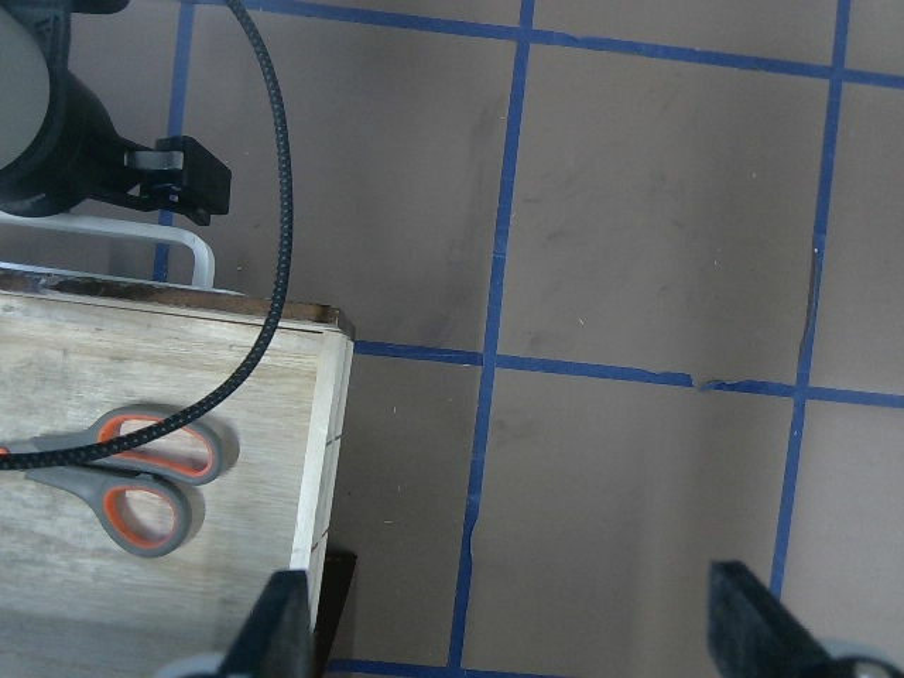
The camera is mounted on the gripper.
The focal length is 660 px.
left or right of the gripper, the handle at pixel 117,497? left
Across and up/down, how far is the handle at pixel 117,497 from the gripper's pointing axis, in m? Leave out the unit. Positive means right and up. -0.198, -0.052
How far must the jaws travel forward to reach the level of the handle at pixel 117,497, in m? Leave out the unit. 0.195
